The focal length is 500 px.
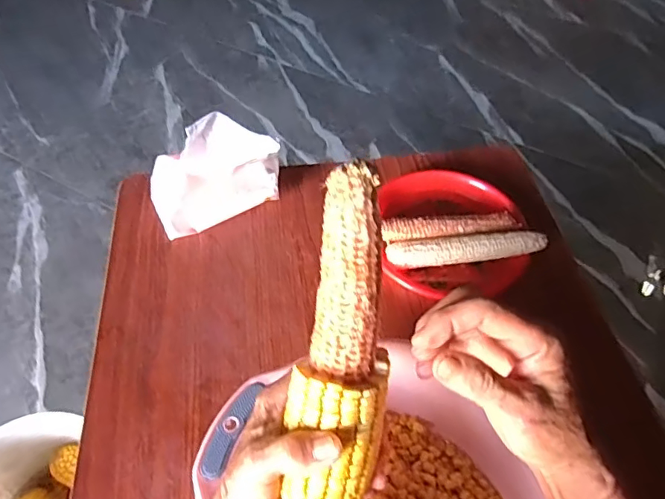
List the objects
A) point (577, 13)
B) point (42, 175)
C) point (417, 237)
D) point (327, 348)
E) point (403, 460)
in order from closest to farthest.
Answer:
point (327, 348) → point (403, 460) → point (417, 237) → point (42, 175) → point (577, 13)

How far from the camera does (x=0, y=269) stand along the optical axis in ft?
3.662

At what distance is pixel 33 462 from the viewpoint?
2.481ft

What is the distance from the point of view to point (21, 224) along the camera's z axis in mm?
1215

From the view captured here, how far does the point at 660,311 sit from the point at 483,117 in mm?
787

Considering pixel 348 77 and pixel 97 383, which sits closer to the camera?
pixel 97 383

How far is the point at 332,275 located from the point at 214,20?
1953mm

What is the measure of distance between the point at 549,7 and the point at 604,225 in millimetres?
1223

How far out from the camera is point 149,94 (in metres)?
1.597

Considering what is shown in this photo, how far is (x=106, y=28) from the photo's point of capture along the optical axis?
6.099 feet

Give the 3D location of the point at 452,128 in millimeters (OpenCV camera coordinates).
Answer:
(368, -374, 1588)

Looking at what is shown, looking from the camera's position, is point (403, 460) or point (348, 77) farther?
point (348, 77)

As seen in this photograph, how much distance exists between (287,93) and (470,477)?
4.674 ft

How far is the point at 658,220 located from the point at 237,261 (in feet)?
4.831

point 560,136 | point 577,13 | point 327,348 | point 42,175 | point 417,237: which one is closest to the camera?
point 327,348

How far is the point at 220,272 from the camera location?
621 mm

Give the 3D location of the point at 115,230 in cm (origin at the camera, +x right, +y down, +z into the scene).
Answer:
(-28.9, -2.5, 64.9)

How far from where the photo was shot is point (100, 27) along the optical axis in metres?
1.859

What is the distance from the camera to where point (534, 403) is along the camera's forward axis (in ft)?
0.900

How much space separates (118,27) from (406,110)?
1.159 meters

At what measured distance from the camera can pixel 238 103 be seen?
1.599 metres

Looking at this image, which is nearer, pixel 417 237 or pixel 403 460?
pixel 403 460

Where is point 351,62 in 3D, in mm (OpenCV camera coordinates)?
(68, -682, 1848)
